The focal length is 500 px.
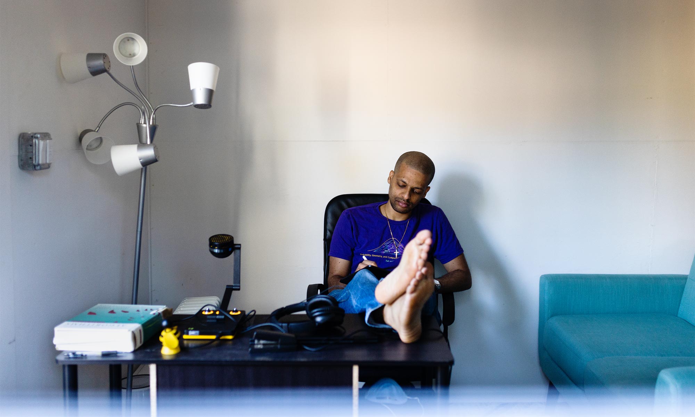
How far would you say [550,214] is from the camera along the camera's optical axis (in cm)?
267

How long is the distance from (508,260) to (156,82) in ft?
6.78

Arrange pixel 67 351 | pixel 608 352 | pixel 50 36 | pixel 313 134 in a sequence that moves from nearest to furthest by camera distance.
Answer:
pixel 67 351
pixel 50 36
pixel 608 352
pixel 313 134

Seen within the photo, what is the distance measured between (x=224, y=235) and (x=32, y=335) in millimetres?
686

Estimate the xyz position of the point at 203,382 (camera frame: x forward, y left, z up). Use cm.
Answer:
(141, 41, -49)

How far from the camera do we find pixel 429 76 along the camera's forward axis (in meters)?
2.59

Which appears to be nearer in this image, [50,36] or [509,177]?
[50,36]

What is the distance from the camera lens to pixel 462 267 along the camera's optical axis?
2354mm

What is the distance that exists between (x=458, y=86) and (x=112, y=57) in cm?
165

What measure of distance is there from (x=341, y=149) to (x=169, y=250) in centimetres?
105

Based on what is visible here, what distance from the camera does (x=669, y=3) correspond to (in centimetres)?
259

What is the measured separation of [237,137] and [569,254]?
187 centimetres

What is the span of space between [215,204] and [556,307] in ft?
5.98

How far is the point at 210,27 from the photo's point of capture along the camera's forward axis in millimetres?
2547

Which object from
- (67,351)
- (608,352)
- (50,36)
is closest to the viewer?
(67,351)

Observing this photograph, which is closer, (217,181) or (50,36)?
(50,36)

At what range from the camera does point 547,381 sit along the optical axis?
8.93 feet

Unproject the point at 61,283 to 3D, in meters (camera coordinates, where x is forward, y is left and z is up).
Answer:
(1.78, 1.02, -0.27)

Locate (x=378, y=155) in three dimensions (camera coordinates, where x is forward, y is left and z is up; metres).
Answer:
(2.60, -0.16, 0.27)

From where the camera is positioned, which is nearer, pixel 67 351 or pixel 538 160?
pixel 67 351

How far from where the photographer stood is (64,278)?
1.79m

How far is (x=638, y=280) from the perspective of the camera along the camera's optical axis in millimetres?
2525

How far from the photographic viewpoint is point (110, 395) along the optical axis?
1.76m
